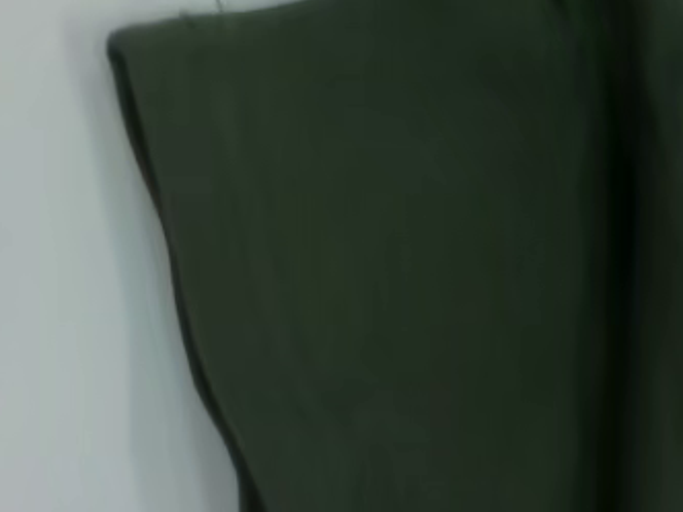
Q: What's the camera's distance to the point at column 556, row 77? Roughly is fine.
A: I'd say 25 cm.
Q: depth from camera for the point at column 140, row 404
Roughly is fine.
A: It's 20 cm away.
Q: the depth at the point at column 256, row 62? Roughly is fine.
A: 22 cm.
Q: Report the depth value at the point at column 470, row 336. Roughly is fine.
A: It's roughly 23 cm from the lens.
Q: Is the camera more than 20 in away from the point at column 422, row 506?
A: no
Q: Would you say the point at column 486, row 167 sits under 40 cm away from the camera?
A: yes
